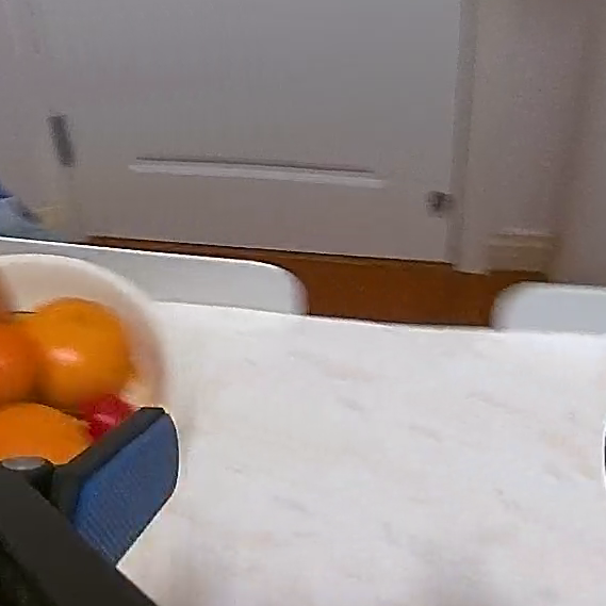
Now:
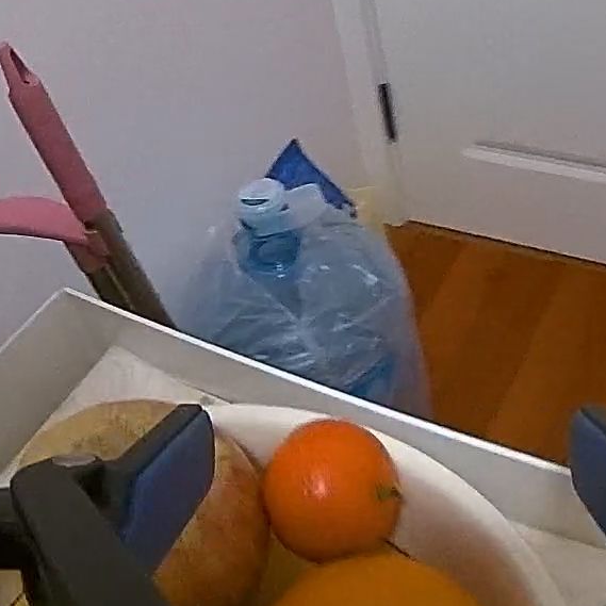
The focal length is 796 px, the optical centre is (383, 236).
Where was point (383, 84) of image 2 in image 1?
[58, 116]
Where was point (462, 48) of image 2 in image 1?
[120, 77]
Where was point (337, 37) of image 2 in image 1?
[15, 79]
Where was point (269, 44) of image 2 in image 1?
out of view
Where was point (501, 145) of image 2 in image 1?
[160, 157]
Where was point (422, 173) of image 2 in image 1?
[95, 191]
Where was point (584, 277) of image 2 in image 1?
hidden
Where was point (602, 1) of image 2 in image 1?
[231, 25]
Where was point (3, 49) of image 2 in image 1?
out of view
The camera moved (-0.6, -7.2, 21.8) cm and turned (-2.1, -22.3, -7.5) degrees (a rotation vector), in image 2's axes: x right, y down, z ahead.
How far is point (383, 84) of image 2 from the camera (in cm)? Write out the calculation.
Match in image 1: (58, 116)
Lens distortion: too large to triangulate
Depth: about 131.3 cm
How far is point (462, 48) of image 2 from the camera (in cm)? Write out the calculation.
Match in image 1: (120, 77)
Lens distortion: too large to triangulate
Depth: about 119.5 cm
